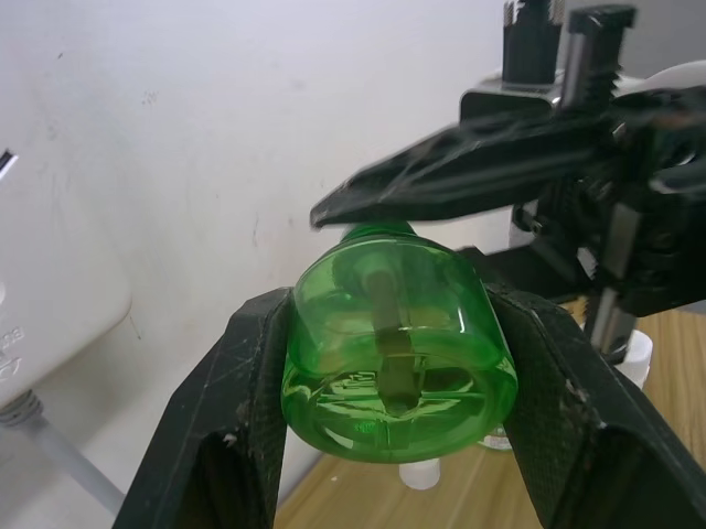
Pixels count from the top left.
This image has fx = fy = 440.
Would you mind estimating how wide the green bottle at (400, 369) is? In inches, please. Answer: Around 1.5 in
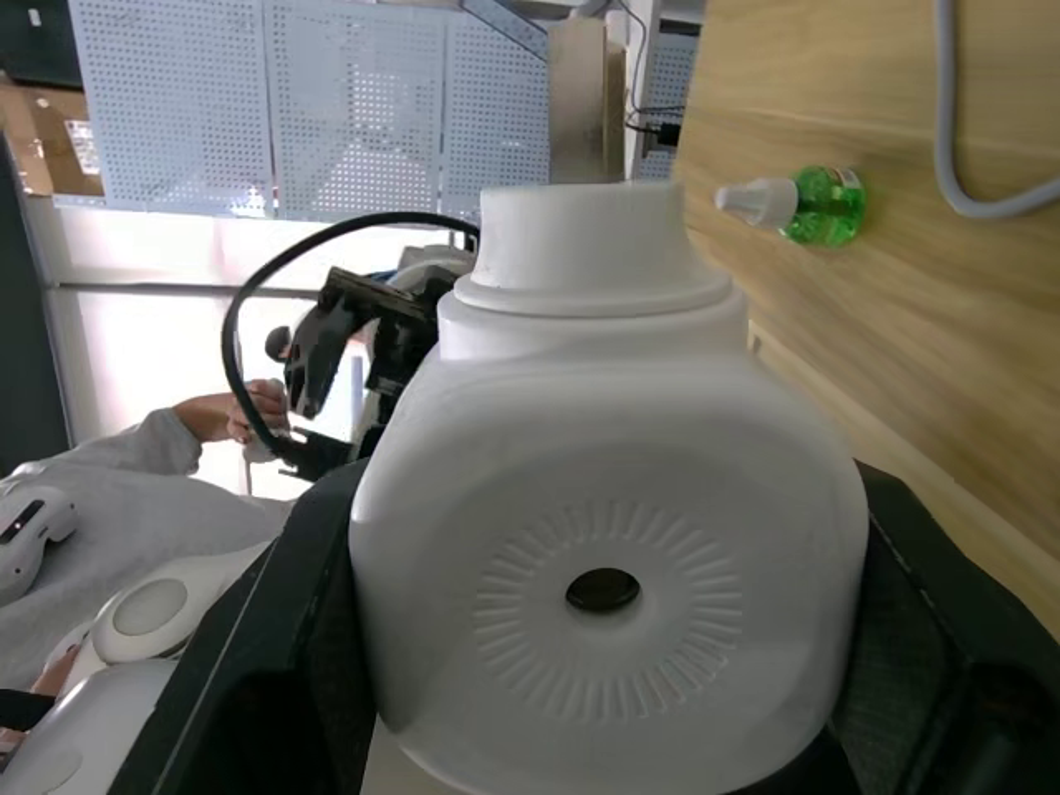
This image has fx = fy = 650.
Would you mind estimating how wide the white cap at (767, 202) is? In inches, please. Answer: Around 1.0 in
